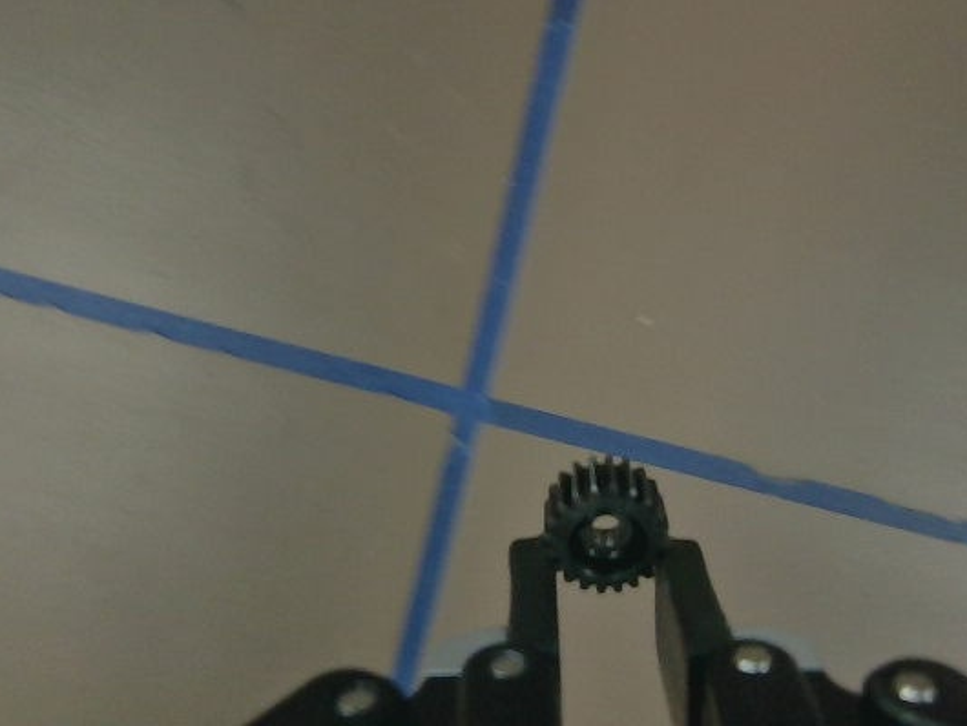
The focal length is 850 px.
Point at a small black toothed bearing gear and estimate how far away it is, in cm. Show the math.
Pixel: (604, 535)
Endpoints: (590, 462), (619, 590)
Size in pixels = sqrt((619 - 590)**2 + (590 - 462)**2) = 131 px
Physical size ~ 2.5 cm
Depth = focal length * physical size / size in pixels = 850 * 2.5 / 131 = 16.2 cm
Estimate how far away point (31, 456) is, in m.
0.314
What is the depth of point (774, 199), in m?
0.298
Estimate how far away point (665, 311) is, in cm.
30.5
